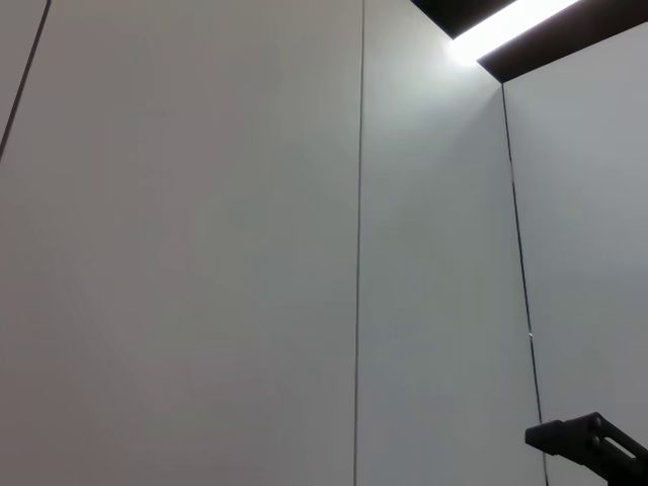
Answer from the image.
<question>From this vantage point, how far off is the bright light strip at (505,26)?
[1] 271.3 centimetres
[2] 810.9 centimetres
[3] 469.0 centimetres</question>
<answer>1</answer>
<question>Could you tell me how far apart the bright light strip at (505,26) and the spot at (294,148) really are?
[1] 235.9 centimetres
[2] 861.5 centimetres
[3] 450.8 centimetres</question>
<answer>1</answer>
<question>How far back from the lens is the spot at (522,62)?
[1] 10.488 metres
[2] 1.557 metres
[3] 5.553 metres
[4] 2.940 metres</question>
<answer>4</answer>
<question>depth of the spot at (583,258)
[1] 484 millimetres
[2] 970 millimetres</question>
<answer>2</answer>
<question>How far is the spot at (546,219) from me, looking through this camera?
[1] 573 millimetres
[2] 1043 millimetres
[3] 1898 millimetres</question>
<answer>2</answer>
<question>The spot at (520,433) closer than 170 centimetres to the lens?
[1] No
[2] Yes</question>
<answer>2</answer>
